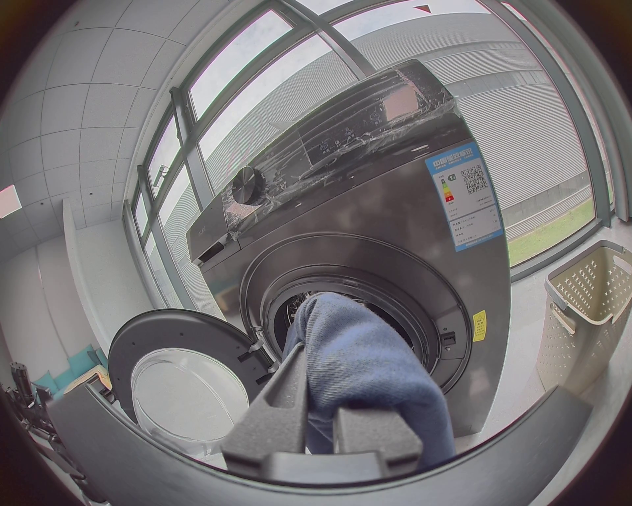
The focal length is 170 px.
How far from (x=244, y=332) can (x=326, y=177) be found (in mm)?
400

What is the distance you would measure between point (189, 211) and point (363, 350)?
2.012m

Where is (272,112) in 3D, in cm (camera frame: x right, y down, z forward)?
(-30.3, -95.1, 94.2)

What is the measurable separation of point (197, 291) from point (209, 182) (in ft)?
4.473

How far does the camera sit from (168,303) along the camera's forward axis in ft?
7.895

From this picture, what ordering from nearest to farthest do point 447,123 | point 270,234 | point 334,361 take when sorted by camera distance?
point 334,361 → point 447,123 → point 270,234

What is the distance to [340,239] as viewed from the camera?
220 millimetres

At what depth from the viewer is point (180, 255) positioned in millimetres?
1833

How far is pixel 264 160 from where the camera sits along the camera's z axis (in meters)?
0.228

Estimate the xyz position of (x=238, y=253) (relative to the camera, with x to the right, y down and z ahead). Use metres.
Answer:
(-0.146, 0.003, 0.301)

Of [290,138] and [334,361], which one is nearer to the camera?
[334,361]

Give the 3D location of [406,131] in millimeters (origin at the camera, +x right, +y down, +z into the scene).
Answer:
(94, -127, 144)

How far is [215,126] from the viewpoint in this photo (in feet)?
3.801

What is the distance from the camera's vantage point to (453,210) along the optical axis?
153 mm

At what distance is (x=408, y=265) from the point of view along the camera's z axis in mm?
194

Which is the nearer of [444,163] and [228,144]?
[444,163]

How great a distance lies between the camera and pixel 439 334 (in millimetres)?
202

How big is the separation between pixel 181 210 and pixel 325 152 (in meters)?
2.094

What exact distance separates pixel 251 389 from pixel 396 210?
469mm

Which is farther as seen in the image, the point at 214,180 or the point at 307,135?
the point at 214,180

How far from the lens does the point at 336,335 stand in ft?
0.242

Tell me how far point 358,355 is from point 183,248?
7.697 ft

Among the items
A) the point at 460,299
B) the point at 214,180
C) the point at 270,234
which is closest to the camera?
the point at 460,299
